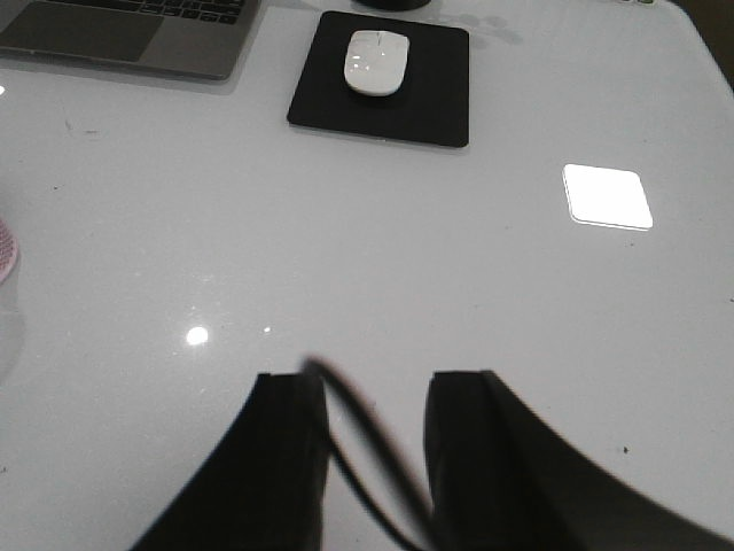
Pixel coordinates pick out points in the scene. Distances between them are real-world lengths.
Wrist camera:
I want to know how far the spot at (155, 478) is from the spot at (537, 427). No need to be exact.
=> approx. 27 cm
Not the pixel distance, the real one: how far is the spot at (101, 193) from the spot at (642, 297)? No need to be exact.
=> approx. 41 cm
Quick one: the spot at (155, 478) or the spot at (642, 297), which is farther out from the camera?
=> the spot at (642, 297)
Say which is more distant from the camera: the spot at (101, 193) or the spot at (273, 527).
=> the spot at (101, 193)
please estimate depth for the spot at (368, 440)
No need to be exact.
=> approx. 33 cm
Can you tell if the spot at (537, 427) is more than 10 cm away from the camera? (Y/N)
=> N
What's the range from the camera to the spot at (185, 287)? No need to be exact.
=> approx. 38 cm
